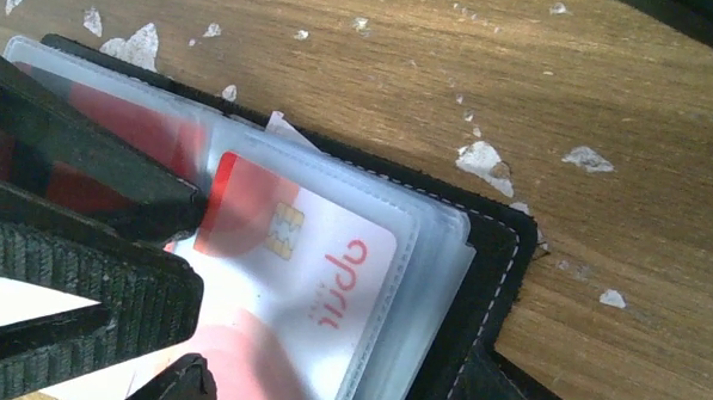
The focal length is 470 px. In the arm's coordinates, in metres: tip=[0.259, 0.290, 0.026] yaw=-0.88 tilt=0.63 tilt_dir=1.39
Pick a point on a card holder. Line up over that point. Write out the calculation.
Card holder: at (502, 234)
Where the gripper would land: (341, 378)
Error right in the picture ~ 0.031 m
Error up in the picture ~ 0.029 m
Picture right, in the arm's axes = (cos(yaw), sin(yaw)) = (cos(-0.88), sin(-0.88)) = (0.637, -0.771)
Picture up, in the arm's axes = (-sin(yaw), cos(yaw)) = (0.771, 0.637)
Move = error right * picture right + error up * picture up = 0.031 * (0.637, -0.771) + 0.029 * (0.771, 0.637) = (0.042, -0.005) m
Goal = tip + move = (0.259, 0.290) + (0.042, -0.005) = (0.301, 0.285) m
Length of the move = sqrt(0.042**2 + (-0.005)**2) = 0.042 m
Lined up to begin with (within 0.02 m)? 0.042 >= 0.02, so no
